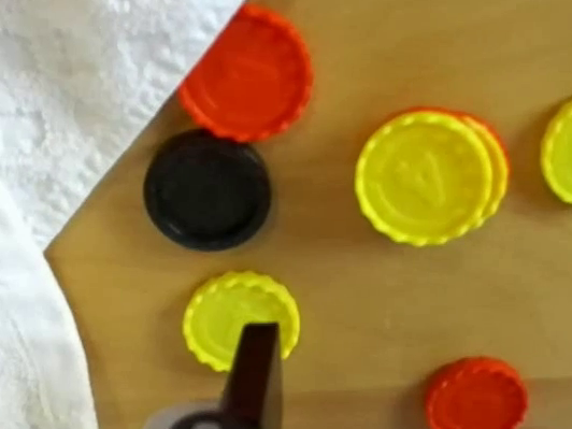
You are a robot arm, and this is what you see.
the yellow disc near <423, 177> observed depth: 18.3 centimeters.
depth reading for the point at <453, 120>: 17.8 centimeters.
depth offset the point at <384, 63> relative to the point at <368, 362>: -4.2 centimeters.
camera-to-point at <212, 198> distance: 20.1 centimeters.
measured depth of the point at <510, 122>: 19.6 centimeters.
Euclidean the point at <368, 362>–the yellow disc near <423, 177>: 7.2 centimeters.
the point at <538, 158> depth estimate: 20.1 centimeters.
